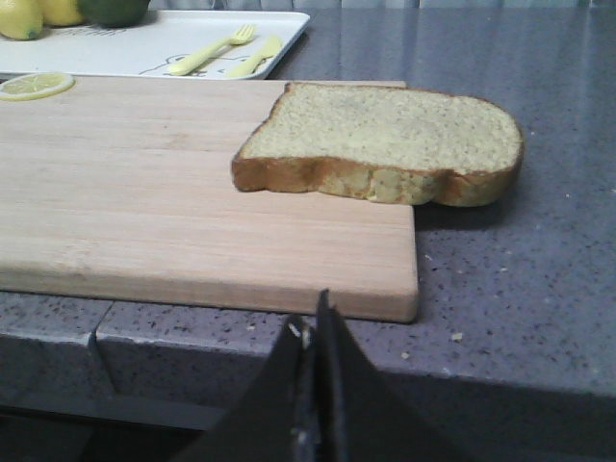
From the fingertips, how far forward (along the gripper axis) is the wooden cutting board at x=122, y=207? (Unit: cm)
12.4 centimeters
In the wrist view, how should the gripper be shifted to sit in line with the bread? (Unit: cm)
3.9 centimeters right and 2.1 centimeters up
Is the lemon slice found on the right side of the jaws from the camera's view? Write 1 for yes and 0 for no.
0
Moving forward 50 centimeters along where it's aimed, does the hand stay short of the lemon slice? Write 1 for yes and 0 for no.
0
Determine the axial distance between the fingertips and the bread. (Unit: cm)
14.7 centimeters
